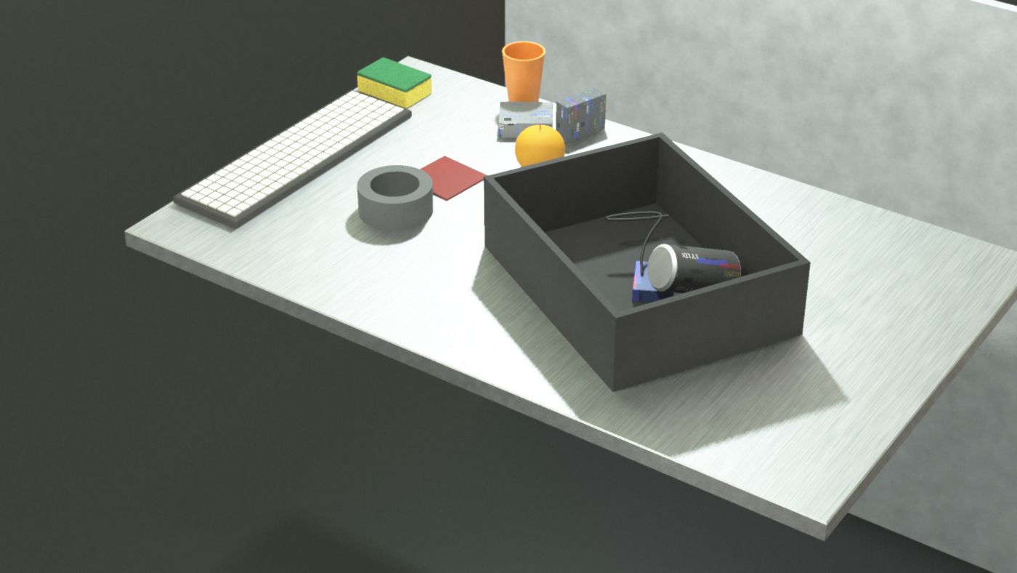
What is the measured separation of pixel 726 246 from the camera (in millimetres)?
2581

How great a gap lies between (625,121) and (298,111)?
5.671 feet

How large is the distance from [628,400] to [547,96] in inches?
48.74

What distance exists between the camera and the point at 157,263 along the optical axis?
4267 millimetres

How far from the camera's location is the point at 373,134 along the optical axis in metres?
2.913

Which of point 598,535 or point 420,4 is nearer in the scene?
point 598,535

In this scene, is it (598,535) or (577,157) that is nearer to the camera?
(577,157)

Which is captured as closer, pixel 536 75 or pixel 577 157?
pixel 577 157

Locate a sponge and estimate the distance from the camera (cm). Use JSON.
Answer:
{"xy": [394, 82], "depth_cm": 301.2}

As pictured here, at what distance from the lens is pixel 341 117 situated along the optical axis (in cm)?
295.1

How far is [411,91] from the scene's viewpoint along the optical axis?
3.004m

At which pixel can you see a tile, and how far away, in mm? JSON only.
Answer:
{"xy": [451, 177], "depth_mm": 2816}

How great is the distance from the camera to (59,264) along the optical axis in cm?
426.5

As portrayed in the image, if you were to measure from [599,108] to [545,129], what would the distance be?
160 millimetres

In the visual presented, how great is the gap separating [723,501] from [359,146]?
45.21 inches

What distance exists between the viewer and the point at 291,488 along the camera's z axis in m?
3.582

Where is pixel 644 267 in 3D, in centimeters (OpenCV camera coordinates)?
(19.6, -2.7, 256.1)

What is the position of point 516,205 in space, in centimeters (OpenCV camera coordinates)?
(1.1, -11.5, 252.1)

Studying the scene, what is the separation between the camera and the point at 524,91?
9.744 ft
